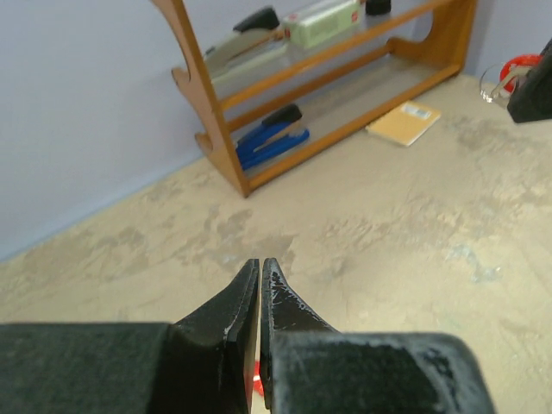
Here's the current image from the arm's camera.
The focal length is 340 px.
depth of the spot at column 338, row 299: 38.0 cm
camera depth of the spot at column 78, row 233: 54.3 cm
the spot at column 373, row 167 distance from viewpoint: 51.5 cm
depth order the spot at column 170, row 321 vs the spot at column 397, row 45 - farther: the spot at column 397, row 45
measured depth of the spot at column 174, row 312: 40.9 cm
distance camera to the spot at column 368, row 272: 39.5 cm
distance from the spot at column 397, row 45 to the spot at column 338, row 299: 60.2 cm
